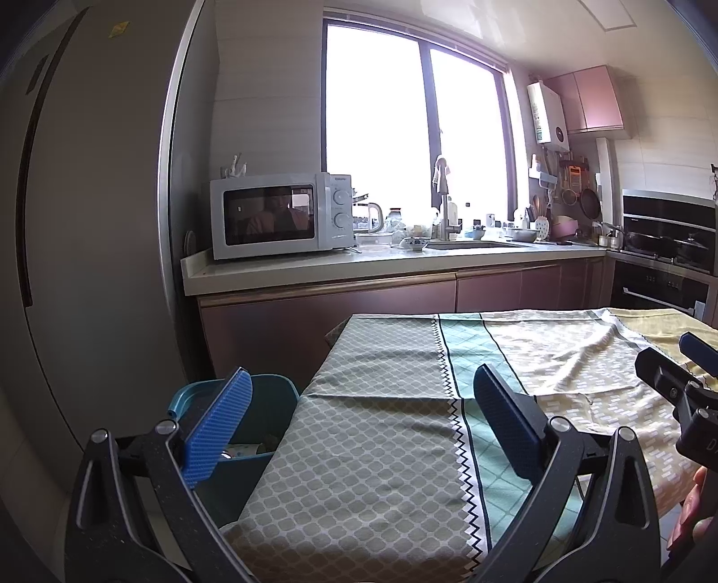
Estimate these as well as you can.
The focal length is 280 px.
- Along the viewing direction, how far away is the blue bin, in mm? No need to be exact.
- 417 millimeters
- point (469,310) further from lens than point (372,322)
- yes
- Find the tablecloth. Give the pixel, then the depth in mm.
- (382,430), 231 millimeters
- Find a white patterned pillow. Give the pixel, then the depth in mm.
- not in view
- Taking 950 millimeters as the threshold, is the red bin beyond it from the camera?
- red bin not visible
